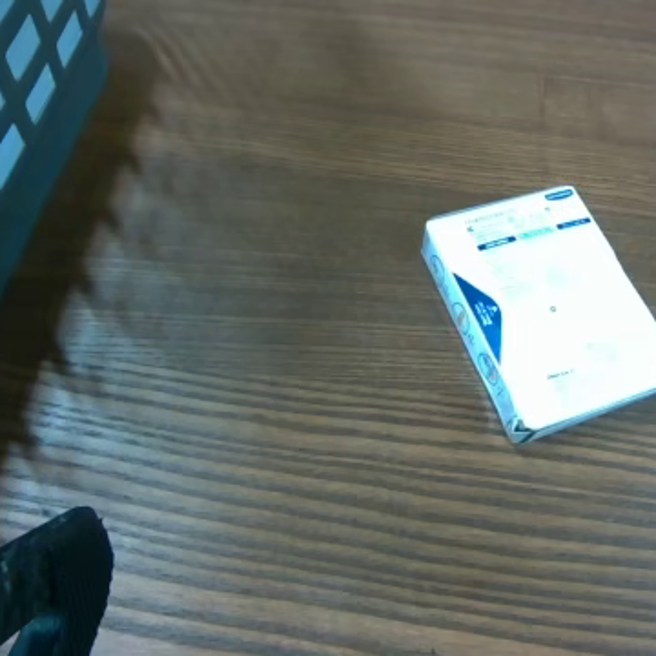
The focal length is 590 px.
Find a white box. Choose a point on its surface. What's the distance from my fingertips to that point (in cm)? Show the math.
Where the fingertips would meet: pixel (412, 539), depth: about 9.5 cm
White box: pixel (571, 348), depth: about 24.9 cm
Forward = object depth - fingertip depth = 24.9 - 9.5 = 15.4 cm
Right of the fingertips: about 6.5 cm
Down from the fingertips: about -2.6 cm
Total distance = sqrt(forward^2 + right^2 + down^2) = sqrt(15.4^2 + 6.5^2 + (-2.6)^2) = 16.9 cm
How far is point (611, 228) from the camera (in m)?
0.314
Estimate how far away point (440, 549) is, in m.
0.229
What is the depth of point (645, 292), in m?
0.297
